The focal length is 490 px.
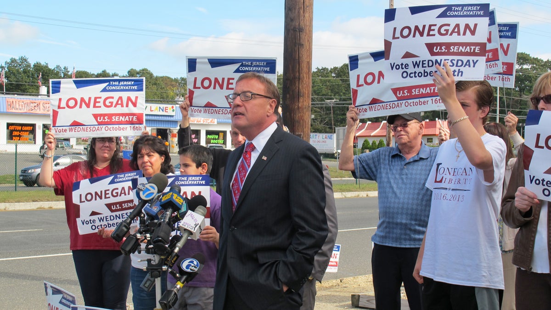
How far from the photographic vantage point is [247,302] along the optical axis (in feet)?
8.96

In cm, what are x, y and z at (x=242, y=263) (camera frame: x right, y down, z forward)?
(-18, 61, 278)

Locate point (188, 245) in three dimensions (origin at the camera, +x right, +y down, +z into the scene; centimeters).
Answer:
(-67, 69, 381)

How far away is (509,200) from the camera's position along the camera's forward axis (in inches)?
119

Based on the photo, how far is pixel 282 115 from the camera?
5.59 metres

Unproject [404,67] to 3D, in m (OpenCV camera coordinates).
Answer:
(1.13, -0.77, 4.35)

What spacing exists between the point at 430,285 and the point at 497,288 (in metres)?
0.42

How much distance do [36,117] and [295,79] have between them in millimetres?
44997

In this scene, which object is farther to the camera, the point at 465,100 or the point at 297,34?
the point at 297,34

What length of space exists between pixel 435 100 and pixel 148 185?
271 cm

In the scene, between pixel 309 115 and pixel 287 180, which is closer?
pixel 287 180

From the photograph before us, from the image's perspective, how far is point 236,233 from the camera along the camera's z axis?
111 inches

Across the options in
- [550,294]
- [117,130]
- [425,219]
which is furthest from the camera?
[117,130]

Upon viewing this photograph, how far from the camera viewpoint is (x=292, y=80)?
540cm

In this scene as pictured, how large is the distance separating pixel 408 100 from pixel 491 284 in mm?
2033

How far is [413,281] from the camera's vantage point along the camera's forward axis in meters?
3.98

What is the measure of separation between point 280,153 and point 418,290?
198cm

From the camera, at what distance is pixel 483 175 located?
2996 millimetres

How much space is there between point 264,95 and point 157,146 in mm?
1869

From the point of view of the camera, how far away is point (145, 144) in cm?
450

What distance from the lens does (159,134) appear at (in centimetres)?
4969

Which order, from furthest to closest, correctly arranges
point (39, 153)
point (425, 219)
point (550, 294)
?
1. point (39, 153)
2. point (425, 219)
3. point (550, 294)

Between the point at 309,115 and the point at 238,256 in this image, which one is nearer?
the point at 238,256
